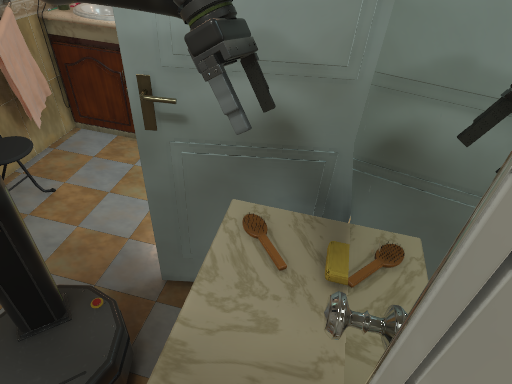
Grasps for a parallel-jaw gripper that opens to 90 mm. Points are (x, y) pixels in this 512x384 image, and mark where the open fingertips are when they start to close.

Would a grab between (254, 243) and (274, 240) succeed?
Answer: Yes

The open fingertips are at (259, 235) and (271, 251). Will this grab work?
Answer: No

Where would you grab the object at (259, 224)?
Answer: [[256, 244], [273, 239]]

